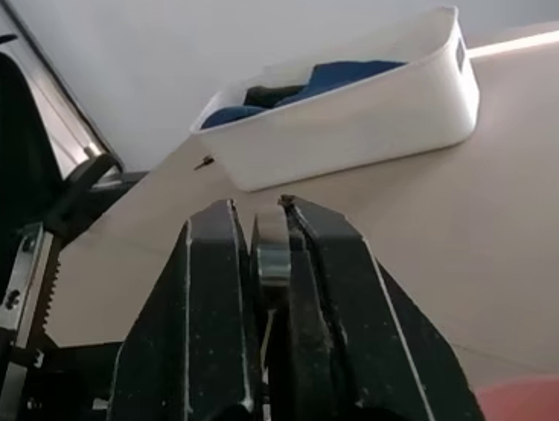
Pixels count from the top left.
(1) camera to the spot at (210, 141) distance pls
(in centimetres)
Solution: roughly 59.4 cm
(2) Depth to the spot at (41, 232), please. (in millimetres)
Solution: roughly 201 mm
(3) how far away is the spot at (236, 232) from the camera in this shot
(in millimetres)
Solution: roughly 82 mm
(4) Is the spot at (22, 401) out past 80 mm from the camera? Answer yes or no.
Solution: yes
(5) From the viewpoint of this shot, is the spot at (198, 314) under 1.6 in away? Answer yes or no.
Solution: no
